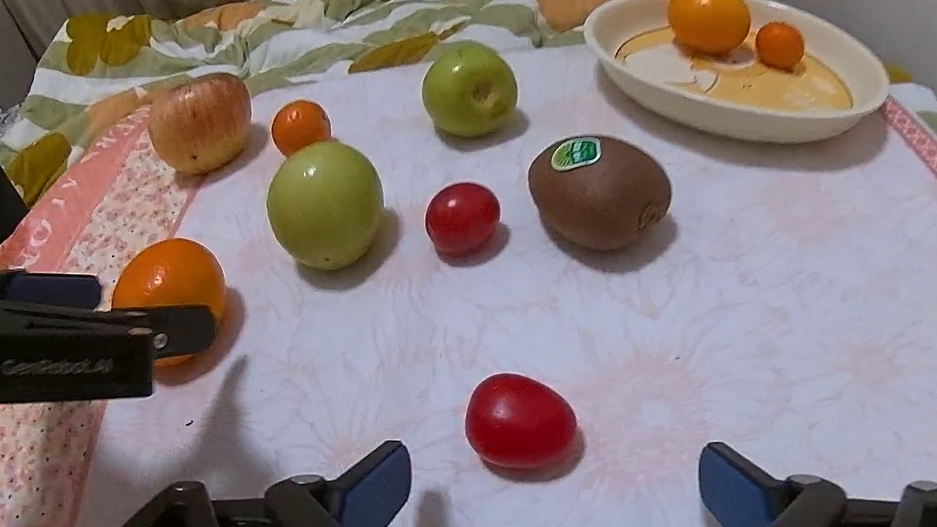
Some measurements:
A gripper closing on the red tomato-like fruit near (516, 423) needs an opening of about 35 millimeters.
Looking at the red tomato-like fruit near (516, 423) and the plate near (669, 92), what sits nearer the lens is the red tomato-like fruit.
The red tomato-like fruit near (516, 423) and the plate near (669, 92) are 189 millimeters apart.
